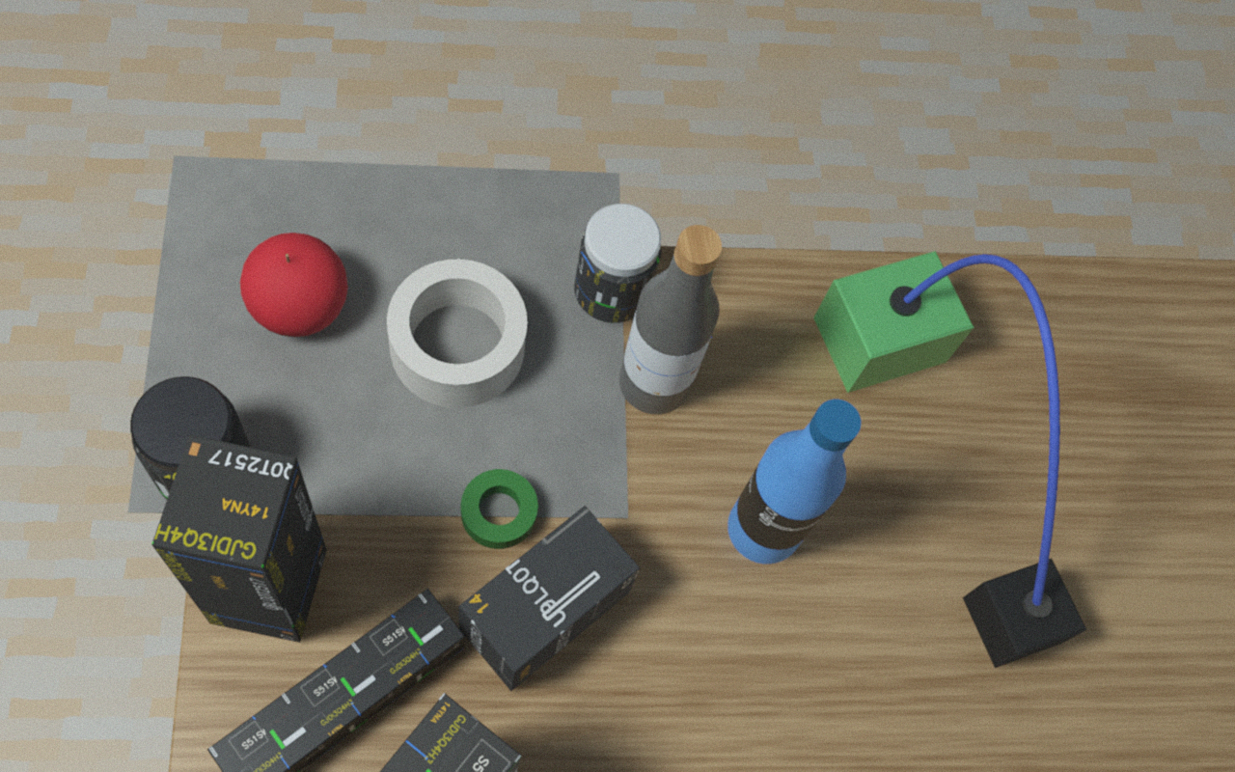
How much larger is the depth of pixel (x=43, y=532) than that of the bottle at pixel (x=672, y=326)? 0.87 metres
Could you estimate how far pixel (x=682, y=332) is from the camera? 0.97 metres
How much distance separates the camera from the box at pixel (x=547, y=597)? 0.96 metres
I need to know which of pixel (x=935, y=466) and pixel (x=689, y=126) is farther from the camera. pixel (x=689, y=126)
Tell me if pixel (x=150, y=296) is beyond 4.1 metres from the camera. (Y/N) N
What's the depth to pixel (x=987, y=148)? 2.25 metres
